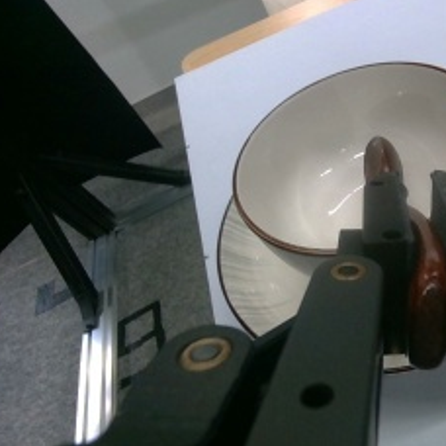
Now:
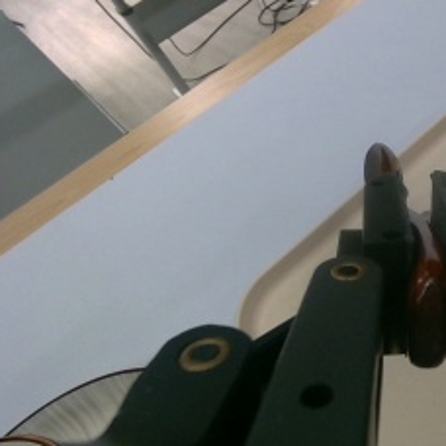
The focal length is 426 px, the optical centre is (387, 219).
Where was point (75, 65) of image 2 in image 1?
out of view
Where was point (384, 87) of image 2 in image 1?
out of view
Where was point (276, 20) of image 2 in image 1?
out of view
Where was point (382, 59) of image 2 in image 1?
out of view
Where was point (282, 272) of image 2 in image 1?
out of view
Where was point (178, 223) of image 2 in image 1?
[423, 31]
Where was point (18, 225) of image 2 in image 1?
[264, 29]
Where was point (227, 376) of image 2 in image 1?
on the gripper
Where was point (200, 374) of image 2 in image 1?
on the gripper
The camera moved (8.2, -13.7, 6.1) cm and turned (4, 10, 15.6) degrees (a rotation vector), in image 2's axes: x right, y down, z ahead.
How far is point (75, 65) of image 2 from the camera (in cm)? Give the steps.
In image 1: out of view, so can't triangulate
Estimated depth ~ 246.5 cm
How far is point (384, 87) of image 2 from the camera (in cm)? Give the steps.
In image 1: out of view, so can't triangulate
Estimated depth ~ 35.5 cm
